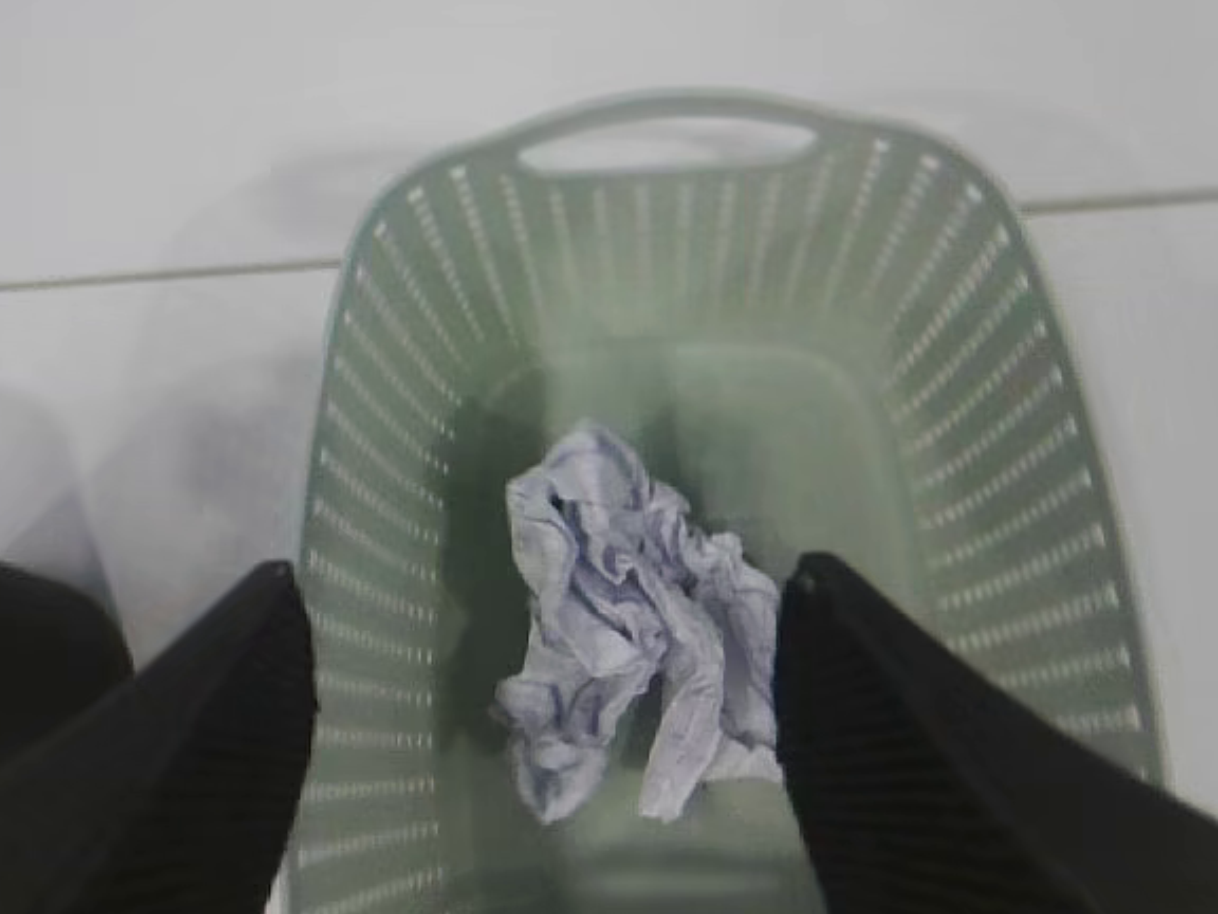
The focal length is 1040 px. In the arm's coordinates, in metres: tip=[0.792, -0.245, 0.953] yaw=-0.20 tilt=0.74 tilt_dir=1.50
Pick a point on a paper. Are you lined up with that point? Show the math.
Paper: at (631, 625)
Going straight down, the gripper lands at: (588, 642)
Offset right in the picture ≈ 0.010 m
Offset up in the picture ≈ 0.004 m
Picture right, in the arm's axes = (cos(yaw), sin(yaw)) = (cos(-0.20), sin(-0.20)) = (0.980, -0.199)
Picture up, in the arm's axes = (-sin(yaw), cos(yaw)) = (0.199, 0.980)
Move = offset right · picture right + offset up · picture up = 0.010 · (0.980, -0.199) + 0.004 · (0.199, 0.980) = (0.011, 0.002) m
Goal = tip + move = (0.792, -0.245) + (0.011, 0.002) = (0.803, -0.243) m
Length of the move = √(0.011² + 0.002²) = 0.011 m
Lined up (within 0.02 m)? 0.011 < 0.02, so yes
